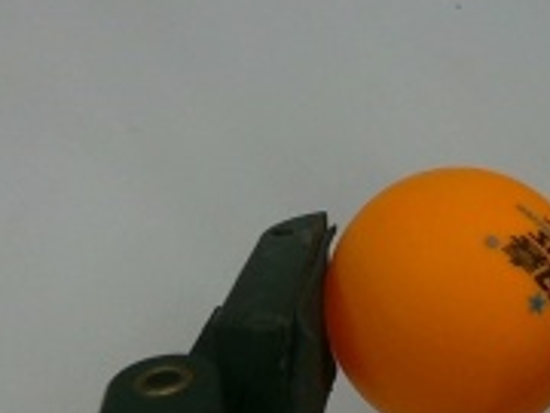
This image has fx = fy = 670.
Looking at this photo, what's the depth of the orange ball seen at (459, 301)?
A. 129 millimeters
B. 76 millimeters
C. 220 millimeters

B.

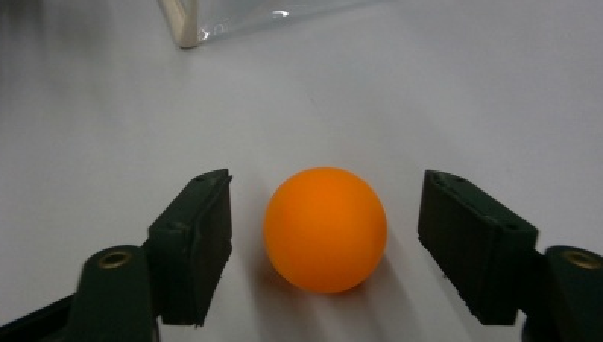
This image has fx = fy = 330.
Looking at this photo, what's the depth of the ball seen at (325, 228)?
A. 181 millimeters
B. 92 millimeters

B.

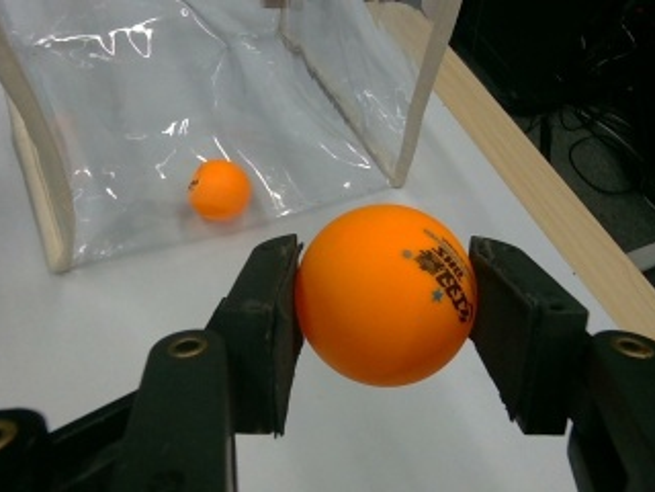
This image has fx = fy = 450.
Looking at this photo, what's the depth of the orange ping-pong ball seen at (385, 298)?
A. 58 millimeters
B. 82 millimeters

B.

